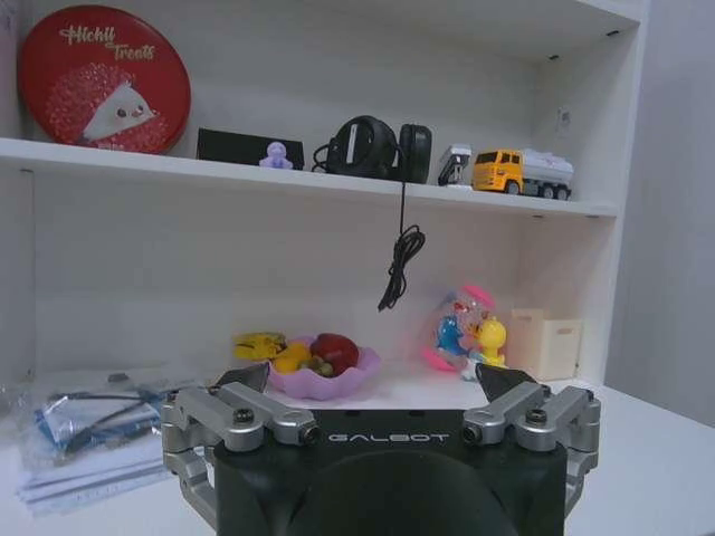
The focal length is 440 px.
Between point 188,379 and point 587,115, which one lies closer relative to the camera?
point 188,379

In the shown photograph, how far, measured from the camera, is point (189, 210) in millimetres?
746

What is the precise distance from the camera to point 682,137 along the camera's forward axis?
1.117m

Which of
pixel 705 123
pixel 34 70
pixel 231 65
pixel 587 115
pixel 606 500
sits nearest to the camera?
pixel 606 500

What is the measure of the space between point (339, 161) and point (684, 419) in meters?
0.694

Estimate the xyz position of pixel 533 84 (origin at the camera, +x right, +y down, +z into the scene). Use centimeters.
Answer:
(41.3, -42.8, 98.7)

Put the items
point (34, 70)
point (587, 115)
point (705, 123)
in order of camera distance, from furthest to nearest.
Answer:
point (705, 123) → point (587, 115) → point (34, 70)

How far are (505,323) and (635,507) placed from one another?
0.590 meters

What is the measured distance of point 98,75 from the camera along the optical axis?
0.609m

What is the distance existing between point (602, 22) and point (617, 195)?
0.314m

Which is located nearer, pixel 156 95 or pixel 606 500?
pixel 606 500

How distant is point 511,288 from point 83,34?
37.06 inches

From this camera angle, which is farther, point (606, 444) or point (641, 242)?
point (641, 242)

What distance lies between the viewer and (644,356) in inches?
47.28

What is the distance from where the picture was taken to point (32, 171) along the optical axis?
651 mm

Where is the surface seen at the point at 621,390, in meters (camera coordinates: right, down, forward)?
(0.779, 0.343, 1.252)

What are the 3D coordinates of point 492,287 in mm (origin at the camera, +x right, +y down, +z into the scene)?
(324, 37, 1012)

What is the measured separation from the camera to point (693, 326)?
3.586ft

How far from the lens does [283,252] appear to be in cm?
81.7

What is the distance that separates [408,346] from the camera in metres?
0.945

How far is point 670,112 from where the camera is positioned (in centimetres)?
114.3

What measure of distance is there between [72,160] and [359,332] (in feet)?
1.922

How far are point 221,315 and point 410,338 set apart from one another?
399 mm
